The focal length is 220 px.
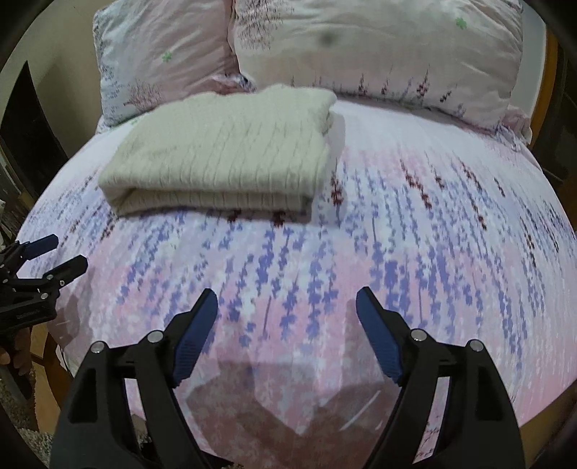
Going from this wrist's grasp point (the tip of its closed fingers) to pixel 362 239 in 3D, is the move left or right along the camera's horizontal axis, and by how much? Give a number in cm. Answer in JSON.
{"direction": "right", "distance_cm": 5.4}

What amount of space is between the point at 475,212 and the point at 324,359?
0.200m

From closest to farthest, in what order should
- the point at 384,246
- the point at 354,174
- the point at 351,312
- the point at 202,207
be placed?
the point at 351,312 → the point at 384,246 → the point at 202,207 → the point at 354,174

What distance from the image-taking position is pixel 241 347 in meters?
0.118

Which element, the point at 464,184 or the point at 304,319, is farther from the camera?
the point at 464,184

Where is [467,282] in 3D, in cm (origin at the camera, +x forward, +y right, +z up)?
(12.5, 13.8, -3.5)

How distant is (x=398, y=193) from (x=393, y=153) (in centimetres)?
6.8

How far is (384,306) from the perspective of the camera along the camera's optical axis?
4.96 inches

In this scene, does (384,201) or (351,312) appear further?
(384,201)

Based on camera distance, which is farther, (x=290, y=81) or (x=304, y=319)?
(x=290, y=81)

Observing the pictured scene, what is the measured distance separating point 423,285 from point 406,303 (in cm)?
2.0

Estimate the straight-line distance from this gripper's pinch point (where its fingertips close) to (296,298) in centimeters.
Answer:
0.8

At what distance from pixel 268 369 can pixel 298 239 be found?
0.299 feet

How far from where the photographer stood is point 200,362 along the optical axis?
0.112 meters

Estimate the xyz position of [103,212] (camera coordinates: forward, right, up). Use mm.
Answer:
(191, -217, 28)

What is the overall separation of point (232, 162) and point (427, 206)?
0.170 meters

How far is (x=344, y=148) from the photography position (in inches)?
8.79

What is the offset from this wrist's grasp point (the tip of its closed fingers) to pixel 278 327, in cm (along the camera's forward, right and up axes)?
(-0.4, -0.7, -1.8)

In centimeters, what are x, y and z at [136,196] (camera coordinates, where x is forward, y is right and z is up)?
(17.2, -14.3, 3.8)

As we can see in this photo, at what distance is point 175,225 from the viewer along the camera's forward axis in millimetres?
165

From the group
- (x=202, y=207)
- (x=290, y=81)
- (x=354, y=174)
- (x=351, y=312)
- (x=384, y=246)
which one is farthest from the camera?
(x=290, y=81)

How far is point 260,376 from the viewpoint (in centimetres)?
10.8

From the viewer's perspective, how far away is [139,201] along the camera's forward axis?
0.173m

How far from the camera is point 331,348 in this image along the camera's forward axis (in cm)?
11.5

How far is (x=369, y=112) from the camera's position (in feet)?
0.925

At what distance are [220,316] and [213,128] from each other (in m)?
0.150

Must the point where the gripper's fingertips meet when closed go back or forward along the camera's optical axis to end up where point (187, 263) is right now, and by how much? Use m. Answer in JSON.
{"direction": "forward", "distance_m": 0.022}
